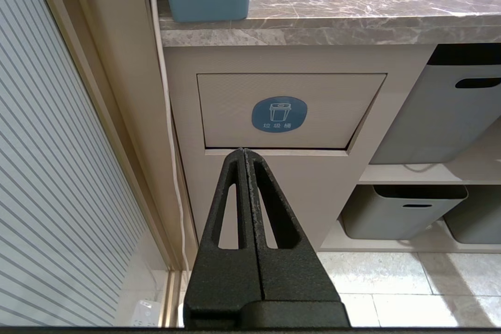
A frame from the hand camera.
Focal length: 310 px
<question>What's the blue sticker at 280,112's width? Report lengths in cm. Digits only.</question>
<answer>10.1</answer>
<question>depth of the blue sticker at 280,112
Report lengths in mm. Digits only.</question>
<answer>559</answer>
